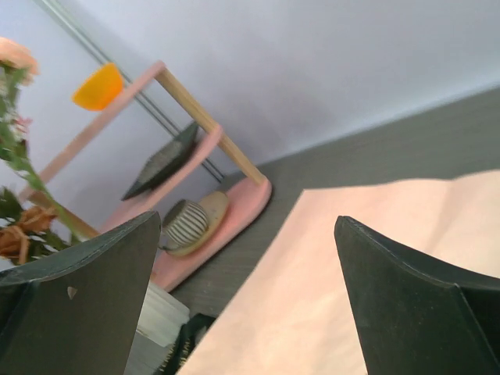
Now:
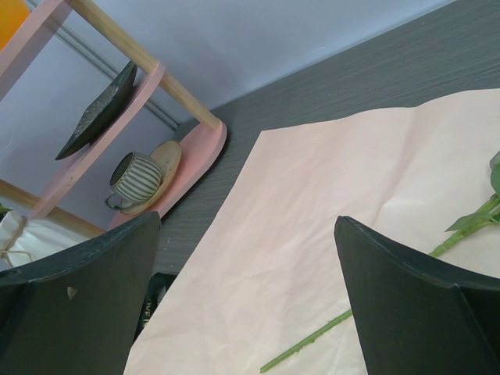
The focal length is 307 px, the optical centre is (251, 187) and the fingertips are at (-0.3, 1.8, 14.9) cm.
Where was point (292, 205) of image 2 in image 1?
[332, 260]
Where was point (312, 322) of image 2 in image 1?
[350, 374]
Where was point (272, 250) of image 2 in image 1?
[312, 301]
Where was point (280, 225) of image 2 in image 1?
[320, 278]
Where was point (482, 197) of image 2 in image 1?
out of view
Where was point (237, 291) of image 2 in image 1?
[276, 337]
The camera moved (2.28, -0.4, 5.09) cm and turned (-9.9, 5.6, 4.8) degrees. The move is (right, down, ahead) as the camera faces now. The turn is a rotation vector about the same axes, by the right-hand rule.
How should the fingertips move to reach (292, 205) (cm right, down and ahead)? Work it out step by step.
Same point in image 1: (332, 260)
Lens distortion: small, but the point shifts too little to triangulate reliably
Depth ≈ 40.4 cm
Right of the camera = (x - centre x) · depth / focal length = (292 - 251) · 40.4 / 307 = 5.4 cm
Down from the camera = (y - centre y) · depth / focal length = (205 - 187) · 40.4 / 307 = 2.4 cm
From the fingertips = (right, down, depth) - fingertips = (5.4, 2.4, 40.4) - (-0.3, 1.8, 14.9) = (5.7, 0.6, 25.5) cm
Between the fingers? no
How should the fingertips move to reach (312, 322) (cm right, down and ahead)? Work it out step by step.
Same point in image 1: (350, 374)
Lens distortion: small, but the point shifts too little to triangulate reliably
Depth ≈ 29.7 cm
Right of the camera ≈ 6.0 cm
Down from the camera ≈ 13.2 cm
From the fingertips = (right, down, depth) - fingertips = (6.0, 13.2, 29.7) - (-0.3, 1.8, 14.9) = (6.3, 11.4, 14.8) cm
Between the fingers? no
